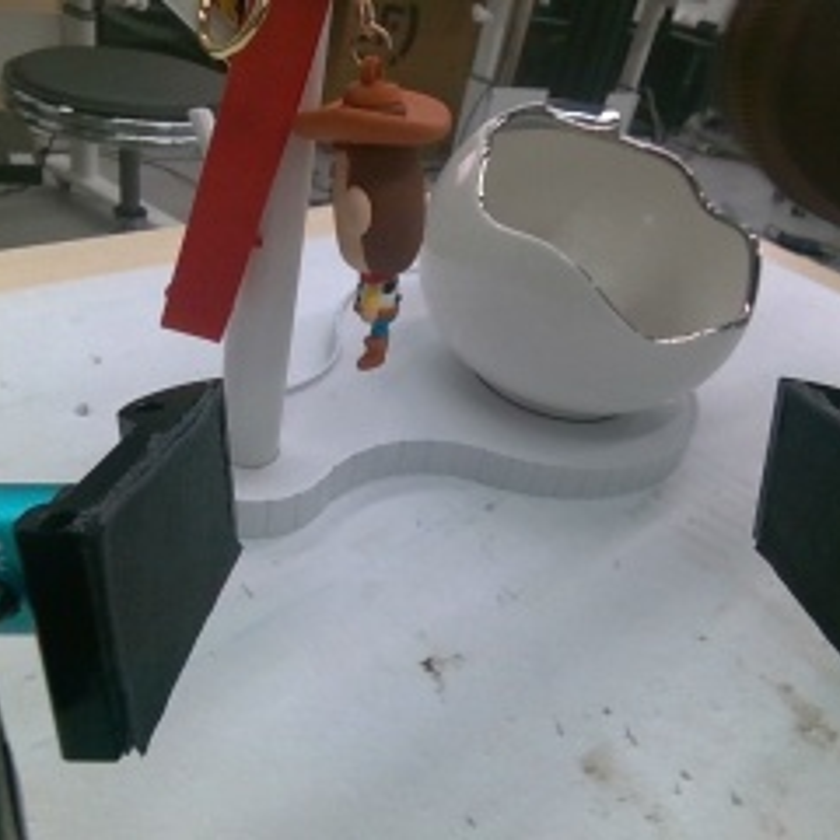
<question>I'm curious how wide the bowl is.</question>
<answer>Close to 12.4 centimetres.</answer>
<question>how far the red strap seen at (x=239, y=173) from the bowl seen at (x=582, y=278)</question>
<answer>Roughly 11.7 centimetres in a straight line.</answer>
<question>What's nearer the camera in this picture, the red strap or the white post?</question>
<answer>Closer: the red strap</answer>
